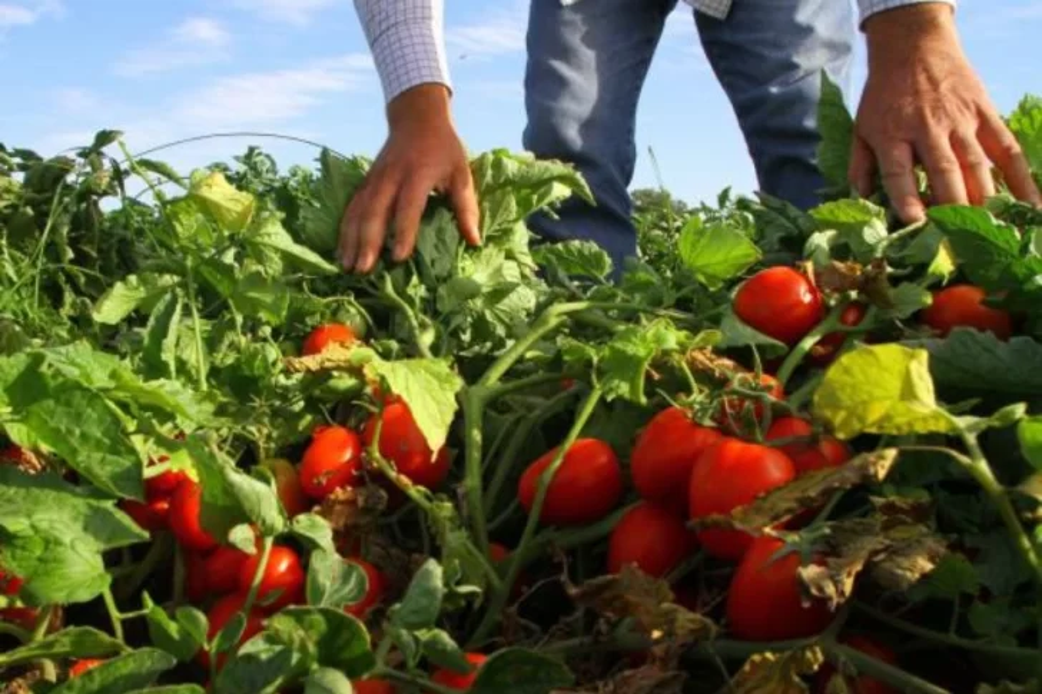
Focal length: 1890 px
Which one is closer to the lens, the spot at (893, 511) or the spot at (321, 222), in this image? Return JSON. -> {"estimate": "spot at (893, 511)"}
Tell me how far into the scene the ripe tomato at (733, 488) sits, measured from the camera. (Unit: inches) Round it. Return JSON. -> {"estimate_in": 43}
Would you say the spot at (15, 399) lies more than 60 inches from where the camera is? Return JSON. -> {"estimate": false}
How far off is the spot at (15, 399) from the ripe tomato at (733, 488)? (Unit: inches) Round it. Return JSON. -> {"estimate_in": 17}
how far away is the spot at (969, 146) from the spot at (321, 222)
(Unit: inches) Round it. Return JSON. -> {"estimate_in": 21}
